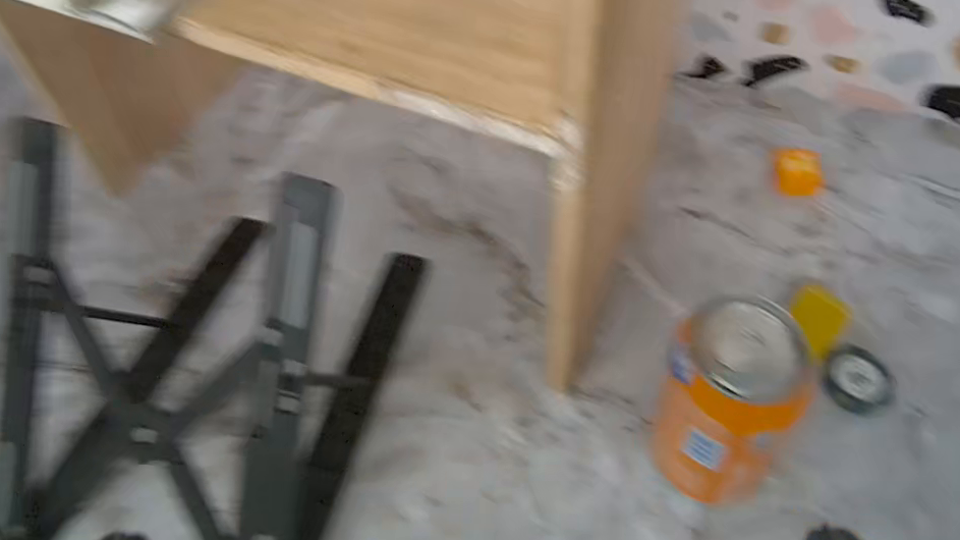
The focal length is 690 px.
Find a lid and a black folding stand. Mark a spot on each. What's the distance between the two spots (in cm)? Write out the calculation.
Lid: at (750, 351), depth ≈ 32.0 cm
Black folding stand: at (288, 495), depth ≈ 33.2 cm
Gap across the image ≈ 23.0 cm
Depth gap = 33.2 - 32.0 = 1.2 cm
Distance = sqrt(gap across the image^2 + depth gap^2) = sqrt(23.0^2 + 1.2^2) = 23.0 cm
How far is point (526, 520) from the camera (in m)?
0.39
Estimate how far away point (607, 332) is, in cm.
45.8
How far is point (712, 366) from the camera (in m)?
0.32
